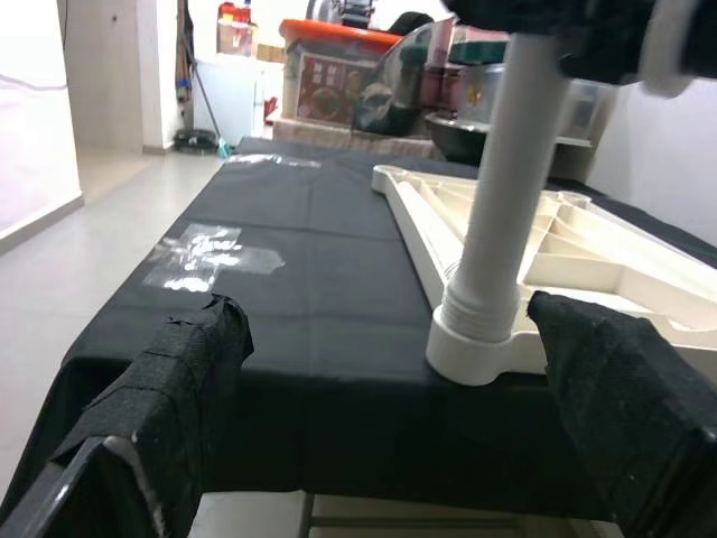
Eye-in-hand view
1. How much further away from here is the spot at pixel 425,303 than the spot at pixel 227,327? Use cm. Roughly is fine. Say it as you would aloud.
Thirty-four centimetres.
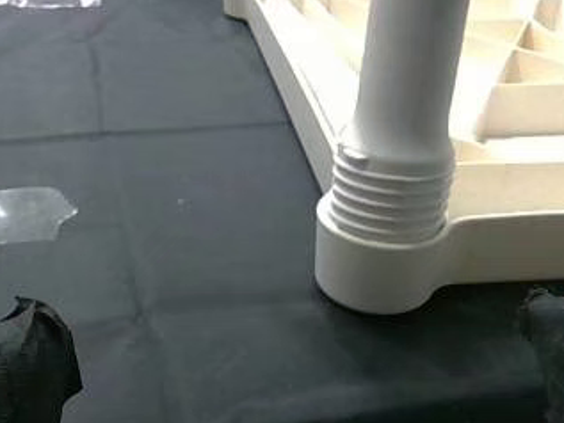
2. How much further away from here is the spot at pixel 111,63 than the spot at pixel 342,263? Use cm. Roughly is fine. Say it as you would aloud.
Twenty-nine centimetres.
